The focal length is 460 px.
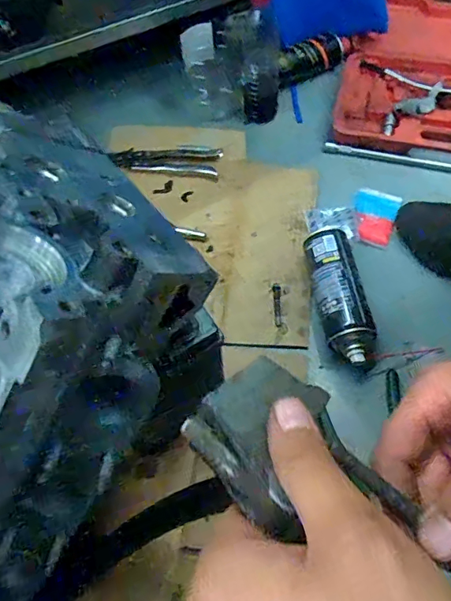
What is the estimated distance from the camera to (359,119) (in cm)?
80.8

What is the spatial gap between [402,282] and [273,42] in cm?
50.4

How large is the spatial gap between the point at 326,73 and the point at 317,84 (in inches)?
1.69

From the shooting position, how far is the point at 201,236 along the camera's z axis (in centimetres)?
70.3

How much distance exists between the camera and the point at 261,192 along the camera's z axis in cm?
74.9

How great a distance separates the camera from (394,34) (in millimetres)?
945

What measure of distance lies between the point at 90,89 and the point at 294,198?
1.267ft

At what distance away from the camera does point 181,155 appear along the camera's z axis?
0.770m

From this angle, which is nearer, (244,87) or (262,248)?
(262,248)

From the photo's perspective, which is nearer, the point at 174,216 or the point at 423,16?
the point at 174,216

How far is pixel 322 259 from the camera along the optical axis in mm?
610

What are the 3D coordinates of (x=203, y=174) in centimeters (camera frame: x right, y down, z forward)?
(-3.6, -20.8, 75.9)

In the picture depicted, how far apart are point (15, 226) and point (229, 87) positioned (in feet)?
2.517

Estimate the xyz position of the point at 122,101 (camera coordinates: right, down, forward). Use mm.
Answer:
(-181, -349, 802)

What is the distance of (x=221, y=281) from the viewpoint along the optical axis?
0.658 metres

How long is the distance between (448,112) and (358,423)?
1.836ft

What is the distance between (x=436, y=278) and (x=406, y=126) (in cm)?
29.7

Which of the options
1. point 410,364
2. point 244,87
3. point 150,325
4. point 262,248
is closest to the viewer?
point 150,325

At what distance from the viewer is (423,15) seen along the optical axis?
3.050 ft

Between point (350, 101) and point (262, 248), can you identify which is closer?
point (262, 248)

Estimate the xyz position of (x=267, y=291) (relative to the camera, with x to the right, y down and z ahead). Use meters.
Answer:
(0.060, -0.013, 0.652)

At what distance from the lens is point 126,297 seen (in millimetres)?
253

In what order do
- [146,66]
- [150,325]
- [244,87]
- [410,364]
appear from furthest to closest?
[244,87]
[146,66]
[410,364]
[150,325]
